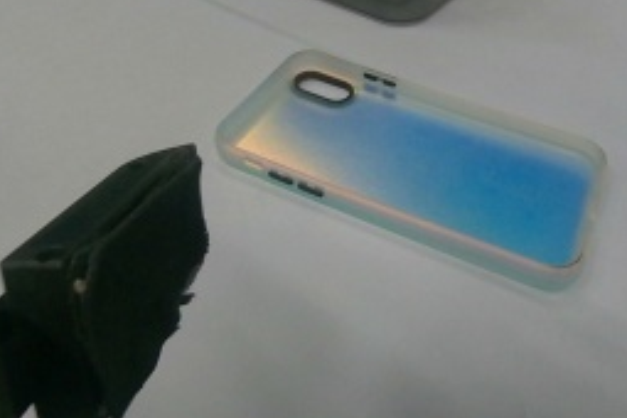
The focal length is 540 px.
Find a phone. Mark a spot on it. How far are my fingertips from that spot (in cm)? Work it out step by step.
Where the fingertips would meet: at (417, 175), depth ≈ 11.2 cm
Phone: at (458, 175), depth ≈ 21.3 cm
Ahead = object depth - fingertip depth = 21.3 - 11.2 = 10.1 cm
Right of the fingertips ≈ 2.4 cm
Down from the fingertips ≈ 0.6 cm
Total distance = sqrt(ahead^2 + right^2 + down^2) = sqrt(10.1^2 + 2.4^2 + 0.6^2) = 10.4 cm
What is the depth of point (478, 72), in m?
0.267
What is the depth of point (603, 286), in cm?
17.8
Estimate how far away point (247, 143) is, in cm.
22.5
